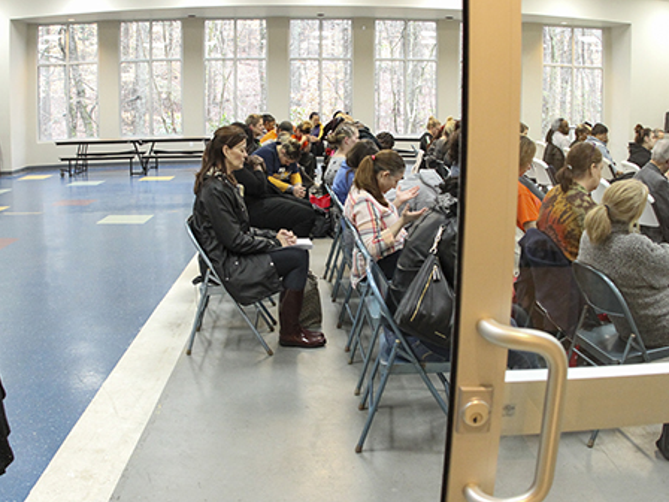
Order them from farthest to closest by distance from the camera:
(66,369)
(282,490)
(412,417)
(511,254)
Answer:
1. (66,369)
2. (412,417)
3. (282,490)
4. (511,254)

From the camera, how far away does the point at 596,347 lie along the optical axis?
97 cm

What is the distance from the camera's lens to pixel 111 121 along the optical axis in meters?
16.4

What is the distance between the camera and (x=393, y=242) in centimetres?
347

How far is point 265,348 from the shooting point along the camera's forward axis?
3686 mm

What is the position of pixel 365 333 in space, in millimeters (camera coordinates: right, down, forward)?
(180, 485, 3948)

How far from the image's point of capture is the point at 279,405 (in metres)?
3.00

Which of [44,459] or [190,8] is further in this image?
[190,8]

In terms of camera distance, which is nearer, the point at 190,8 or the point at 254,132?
the point at 254,132

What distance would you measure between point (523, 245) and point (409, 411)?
2.11 m

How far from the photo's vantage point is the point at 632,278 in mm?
1012

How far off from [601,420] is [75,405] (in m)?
2.64

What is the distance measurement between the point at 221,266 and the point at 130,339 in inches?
34.0

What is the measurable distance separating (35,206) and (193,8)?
6926 millimetres

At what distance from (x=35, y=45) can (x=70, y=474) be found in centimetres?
1581

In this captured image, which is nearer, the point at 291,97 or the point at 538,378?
the point at 538,378

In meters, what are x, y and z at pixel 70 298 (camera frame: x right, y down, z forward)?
(-1.87, 0.33, 4.77)

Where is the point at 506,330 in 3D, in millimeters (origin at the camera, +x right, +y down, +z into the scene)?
(212, 98, 824)

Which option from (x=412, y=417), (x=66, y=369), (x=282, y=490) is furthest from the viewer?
(x=66, y=369)

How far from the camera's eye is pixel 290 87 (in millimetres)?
16097

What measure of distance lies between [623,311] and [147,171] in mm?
13839

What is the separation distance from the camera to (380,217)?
11.6 feet

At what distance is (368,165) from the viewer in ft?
12.0
